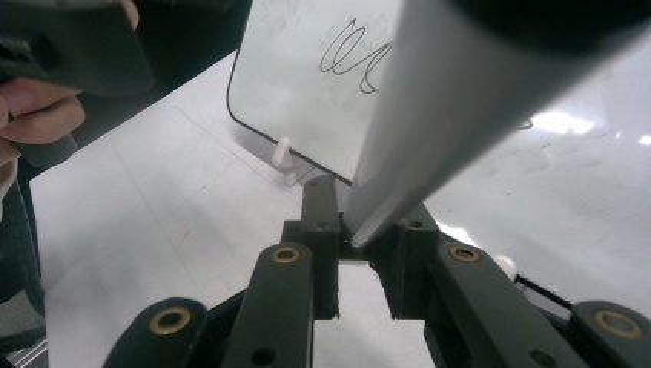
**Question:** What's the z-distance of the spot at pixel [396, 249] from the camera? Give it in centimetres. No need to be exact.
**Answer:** 8 cm

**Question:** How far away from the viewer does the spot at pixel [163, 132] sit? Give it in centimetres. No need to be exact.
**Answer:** 41 cm

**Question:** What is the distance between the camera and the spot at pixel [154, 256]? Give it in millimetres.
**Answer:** 269 mm

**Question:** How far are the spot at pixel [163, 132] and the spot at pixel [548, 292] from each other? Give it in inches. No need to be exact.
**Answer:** 16 in

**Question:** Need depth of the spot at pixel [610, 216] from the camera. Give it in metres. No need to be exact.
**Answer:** 0.12 m

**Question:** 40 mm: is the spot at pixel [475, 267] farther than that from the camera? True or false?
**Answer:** true

